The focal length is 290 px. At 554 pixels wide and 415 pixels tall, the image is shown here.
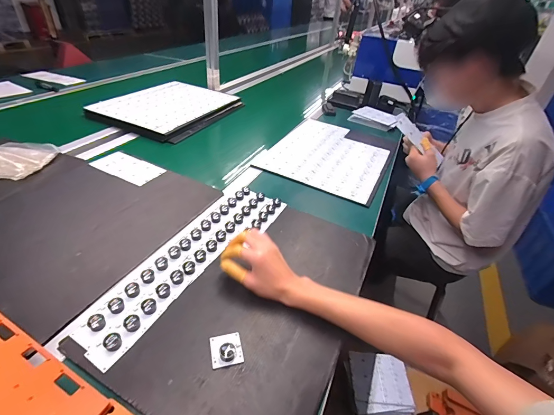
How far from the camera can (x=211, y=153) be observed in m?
1.45

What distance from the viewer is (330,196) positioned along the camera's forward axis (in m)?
0.79

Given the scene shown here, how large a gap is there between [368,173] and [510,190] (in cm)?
34.7

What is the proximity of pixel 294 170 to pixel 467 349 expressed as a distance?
597mm

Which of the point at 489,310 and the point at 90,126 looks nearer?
the point at 90,126

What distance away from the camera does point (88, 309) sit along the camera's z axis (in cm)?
46.3

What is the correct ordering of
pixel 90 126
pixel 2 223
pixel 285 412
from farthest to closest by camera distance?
pixel 90 126, pixel 2 223, pixel 285 412

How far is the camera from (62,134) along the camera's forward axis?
1168 mm

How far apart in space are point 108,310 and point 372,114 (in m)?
1.17

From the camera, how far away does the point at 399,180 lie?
1.07 metres

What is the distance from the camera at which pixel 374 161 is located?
3.148 feet

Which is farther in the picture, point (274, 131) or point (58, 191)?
point (274, 131)

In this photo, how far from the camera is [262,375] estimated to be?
41.2 cm

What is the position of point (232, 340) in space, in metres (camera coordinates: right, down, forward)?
(-0.067, 0.202, 0.447)

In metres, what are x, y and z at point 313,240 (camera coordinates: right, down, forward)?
(0.079, 0.071, 0.634)

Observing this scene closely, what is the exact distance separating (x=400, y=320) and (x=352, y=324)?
0.07 metres

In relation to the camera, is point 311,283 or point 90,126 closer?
point 311,283

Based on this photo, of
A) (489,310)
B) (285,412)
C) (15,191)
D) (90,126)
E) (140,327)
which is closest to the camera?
(285,412)

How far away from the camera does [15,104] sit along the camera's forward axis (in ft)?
3.51

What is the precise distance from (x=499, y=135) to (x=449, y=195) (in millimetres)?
182

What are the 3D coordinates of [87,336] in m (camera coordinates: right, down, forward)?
(-0.278, 0.189, 0.431)

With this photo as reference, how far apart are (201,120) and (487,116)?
2.860 feet

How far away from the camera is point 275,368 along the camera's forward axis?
16.59 inches
